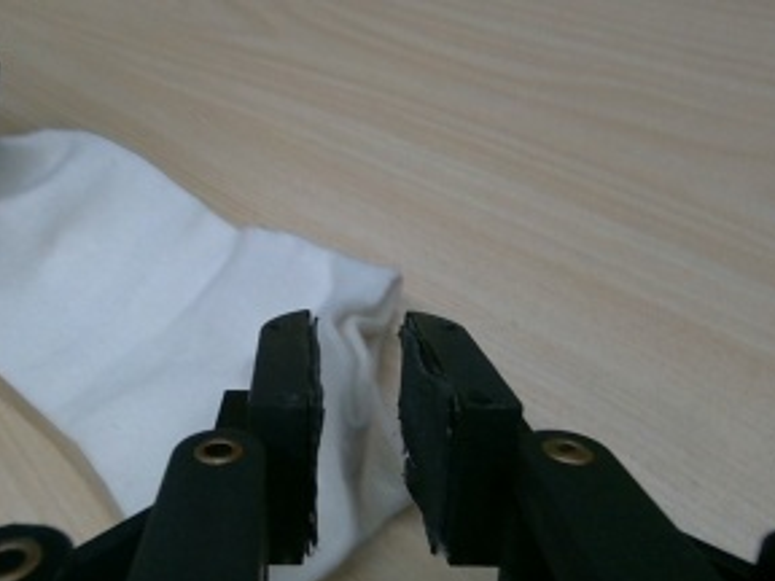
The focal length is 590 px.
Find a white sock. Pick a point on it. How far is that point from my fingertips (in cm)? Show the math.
Where the fingertips would meet: pixel (352, 356), depth ≈ 11.2 cm
White sock: pixel (106, 291), depth ≈ 18.3 cm
Ahead = object depth − fingertip depth = 18.3 − 11.2 = 7.1 cm
Right of the fingertips ≈ -7.1 cm
Down from the fingertips ≈ -1.6 cm
Straight-line distance = √(ahead² + right² + down²) = √(7.1² + (-7.1)² + (-1.6)²) = 10.2 cm
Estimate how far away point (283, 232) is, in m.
0.177
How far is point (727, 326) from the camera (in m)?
0.149
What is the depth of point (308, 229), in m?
0.191
